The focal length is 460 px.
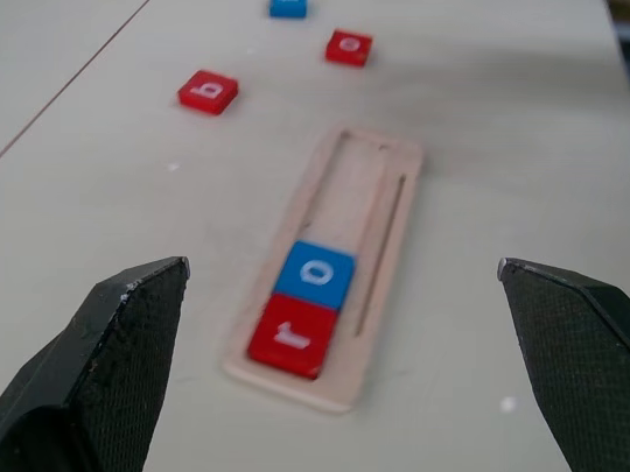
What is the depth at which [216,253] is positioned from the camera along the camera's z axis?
0.704 ft

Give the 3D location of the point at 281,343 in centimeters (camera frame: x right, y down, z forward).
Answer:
(-1.4, 4.4, 19.0)

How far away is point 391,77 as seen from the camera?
31.7 centimetres

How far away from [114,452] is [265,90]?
10.21 inches

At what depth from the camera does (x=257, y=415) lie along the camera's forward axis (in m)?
0.17

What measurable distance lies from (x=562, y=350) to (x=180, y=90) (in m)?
0.26

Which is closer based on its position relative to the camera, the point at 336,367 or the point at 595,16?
the point at 336,367

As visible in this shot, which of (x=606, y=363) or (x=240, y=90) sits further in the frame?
(x=240, y=90)

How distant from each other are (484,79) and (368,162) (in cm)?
13.2

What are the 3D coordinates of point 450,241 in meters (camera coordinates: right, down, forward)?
(0.069, 0.003, 0.236)

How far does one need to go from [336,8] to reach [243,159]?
0.18m

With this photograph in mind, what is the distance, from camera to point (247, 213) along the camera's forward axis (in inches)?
9.10

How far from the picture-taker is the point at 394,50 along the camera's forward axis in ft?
1.10

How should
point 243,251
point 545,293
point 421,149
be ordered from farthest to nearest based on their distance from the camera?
point 421,149
point 243,251
point 545,293

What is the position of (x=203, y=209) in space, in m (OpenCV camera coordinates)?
(-0.056, -0.014, 0.230)

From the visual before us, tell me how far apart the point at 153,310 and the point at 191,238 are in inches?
5.61

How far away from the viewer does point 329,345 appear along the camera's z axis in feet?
0.64

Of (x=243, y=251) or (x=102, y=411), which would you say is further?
(x=243, y=251)

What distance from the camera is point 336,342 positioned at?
0.20 meters

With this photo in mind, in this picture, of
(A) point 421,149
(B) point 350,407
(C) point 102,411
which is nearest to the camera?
(C) point 102,411

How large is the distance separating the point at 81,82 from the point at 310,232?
180 mm

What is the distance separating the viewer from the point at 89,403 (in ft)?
0.20

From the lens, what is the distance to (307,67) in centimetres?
31.3
